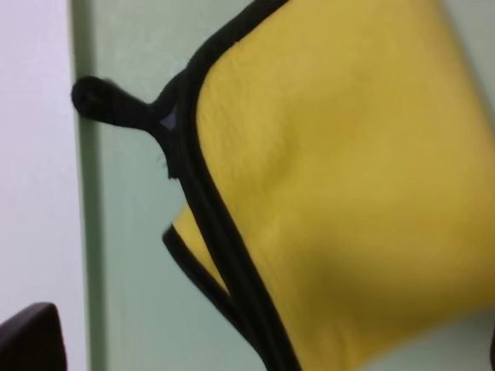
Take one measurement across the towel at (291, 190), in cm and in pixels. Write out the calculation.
Real size ≈ 16.6 cm
Endpoints: (167, 247), (483, 104)
Size in the image = √((483 - 167)² + (247 - 104)²) = 347 px
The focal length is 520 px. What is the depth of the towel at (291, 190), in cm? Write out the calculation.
Depth = focal length · real size / size in the image = 520 · 16.6 / 347 = 24.9 cm
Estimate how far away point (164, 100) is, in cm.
26.0
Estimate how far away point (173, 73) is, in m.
0.257
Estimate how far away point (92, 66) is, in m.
0.265
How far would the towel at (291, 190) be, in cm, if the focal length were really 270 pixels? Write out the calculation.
Depth = focal length · real size / size in the image = 270 · 16.6 / 347 = 12.9 cm
